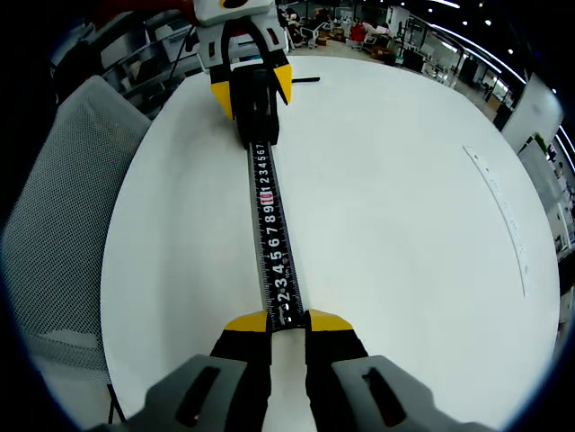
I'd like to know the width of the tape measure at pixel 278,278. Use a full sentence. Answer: In reality, the tape measure at pixel 278,278 is 2.4 cm wide.
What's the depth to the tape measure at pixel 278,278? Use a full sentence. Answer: The tape measure at pixel 278,278 is at a depth of 12.6 cm.
